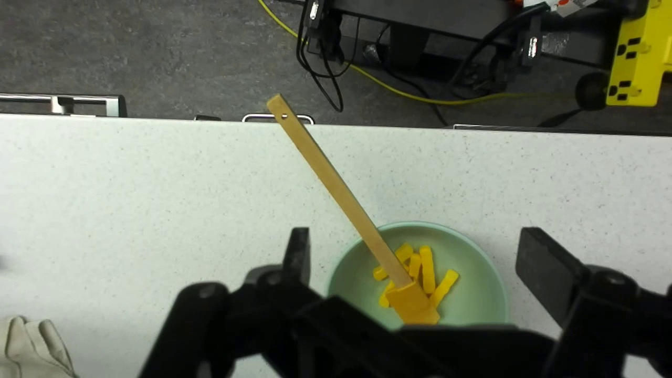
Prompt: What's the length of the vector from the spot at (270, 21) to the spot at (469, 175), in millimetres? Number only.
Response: 1132

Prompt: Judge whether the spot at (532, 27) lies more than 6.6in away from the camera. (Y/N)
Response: Y

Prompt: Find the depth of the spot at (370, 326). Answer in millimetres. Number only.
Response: 88

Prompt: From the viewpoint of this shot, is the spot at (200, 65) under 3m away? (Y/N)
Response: Y

